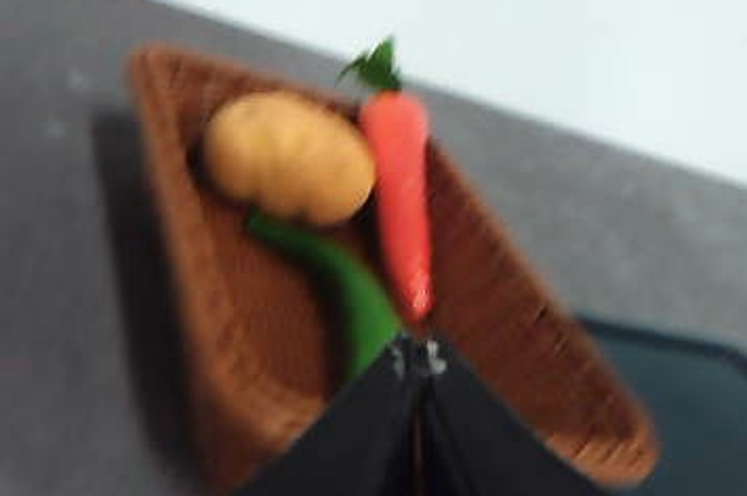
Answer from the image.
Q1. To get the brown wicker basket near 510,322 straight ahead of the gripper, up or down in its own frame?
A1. down

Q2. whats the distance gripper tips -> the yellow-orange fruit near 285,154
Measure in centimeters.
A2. roughly 35.6 cm

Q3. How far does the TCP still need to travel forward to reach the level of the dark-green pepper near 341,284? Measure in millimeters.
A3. roughly 283 mm

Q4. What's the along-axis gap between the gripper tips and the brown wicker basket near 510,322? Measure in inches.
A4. roughly 11.4 in

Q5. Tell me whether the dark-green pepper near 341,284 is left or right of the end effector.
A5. left

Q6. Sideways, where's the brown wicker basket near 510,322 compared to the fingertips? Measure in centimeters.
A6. right by 4.4 cm

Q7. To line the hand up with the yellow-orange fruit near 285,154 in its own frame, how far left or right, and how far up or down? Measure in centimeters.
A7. left by 6.7 cm; down by 8.7 cm

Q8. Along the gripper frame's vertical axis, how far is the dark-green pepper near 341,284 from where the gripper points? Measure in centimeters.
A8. down by 13.2 cm

